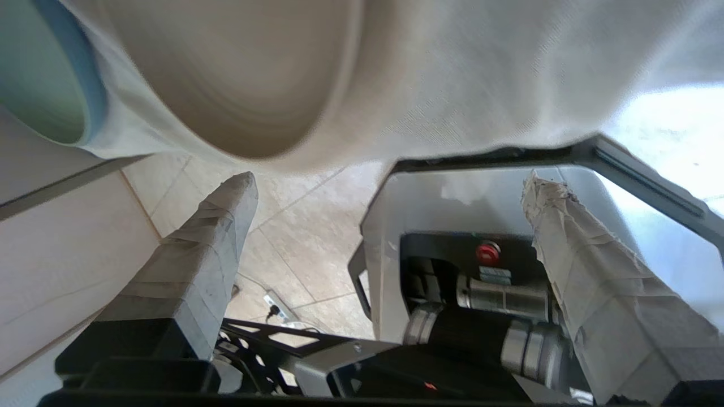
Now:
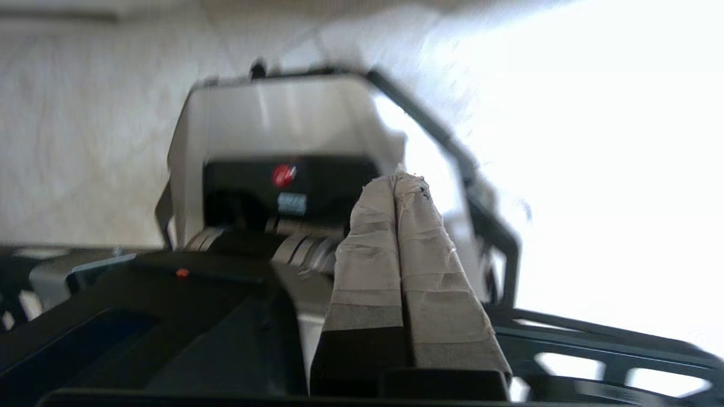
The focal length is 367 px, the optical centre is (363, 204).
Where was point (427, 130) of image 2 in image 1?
[667, 213]
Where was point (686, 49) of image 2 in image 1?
out of view
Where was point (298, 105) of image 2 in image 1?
[495, 188]
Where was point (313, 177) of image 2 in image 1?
[515, 256]
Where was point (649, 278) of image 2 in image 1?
out of view
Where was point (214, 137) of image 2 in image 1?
[408, 214]
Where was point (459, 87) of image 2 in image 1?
[672, 113]
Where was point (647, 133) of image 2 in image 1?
out of view
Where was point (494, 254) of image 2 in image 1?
out of view
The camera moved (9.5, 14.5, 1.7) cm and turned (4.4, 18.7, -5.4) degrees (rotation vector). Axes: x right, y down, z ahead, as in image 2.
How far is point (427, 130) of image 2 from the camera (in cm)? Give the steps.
Same point in image 1: (667, 213)
Lens distortion: small
Without the rotation = (667, 213) rotated by (-4.4, -18.7, 5.4) degrees = (502, 256)
Shift in y = 256 - 130 = 126 px
Pixels from centre = 256 - 204 = 52 px
Depth = (focal length · move down - pixels from centre · move ahead) / shift = (367 · 14.5 - 52 · 1.7) / 126 = (5321.5 - 88.4) / 126 = 5233.1 / 126 = 41.5 cm
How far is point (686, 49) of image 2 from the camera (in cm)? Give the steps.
Same point in image 1: out of view, so can't triangulate
Depth by eye ≈ 48.9 cm
